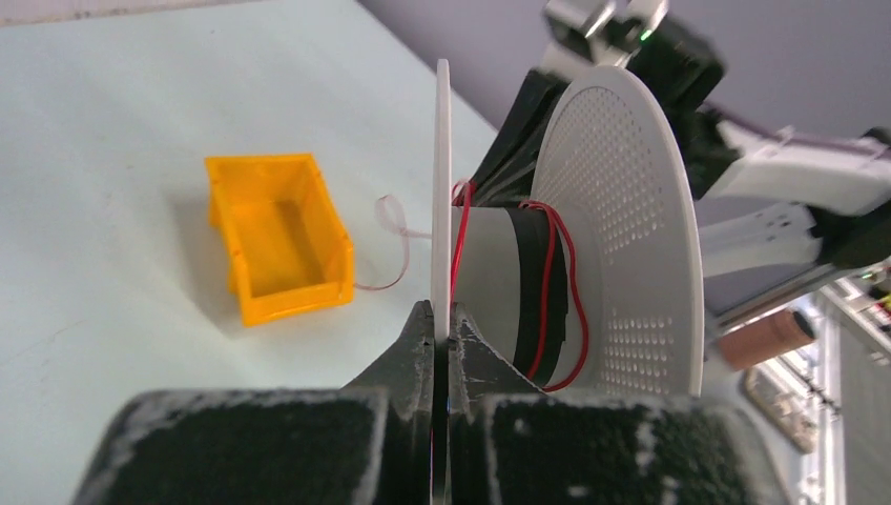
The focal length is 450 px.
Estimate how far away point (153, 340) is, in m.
0.429
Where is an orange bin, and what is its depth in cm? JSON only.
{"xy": [273, 215], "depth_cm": 55.9}
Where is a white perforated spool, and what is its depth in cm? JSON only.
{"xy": [610, 176], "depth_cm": 15.7}
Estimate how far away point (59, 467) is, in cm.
35.2
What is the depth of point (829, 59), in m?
0.605
